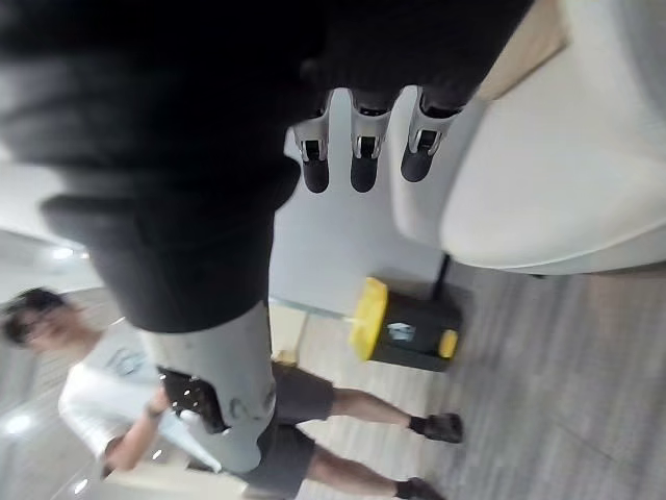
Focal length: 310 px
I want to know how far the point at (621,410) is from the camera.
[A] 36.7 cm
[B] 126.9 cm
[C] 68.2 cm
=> C
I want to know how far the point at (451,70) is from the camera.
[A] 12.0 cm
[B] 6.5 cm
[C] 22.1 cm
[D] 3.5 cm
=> B
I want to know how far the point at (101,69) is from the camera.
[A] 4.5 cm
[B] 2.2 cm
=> A
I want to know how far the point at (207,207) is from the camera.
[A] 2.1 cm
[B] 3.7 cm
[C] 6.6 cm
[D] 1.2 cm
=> C
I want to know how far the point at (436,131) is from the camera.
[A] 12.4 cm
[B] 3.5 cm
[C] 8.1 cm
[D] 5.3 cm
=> A
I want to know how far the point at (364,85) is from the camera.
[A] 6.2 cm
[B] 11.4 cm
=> A
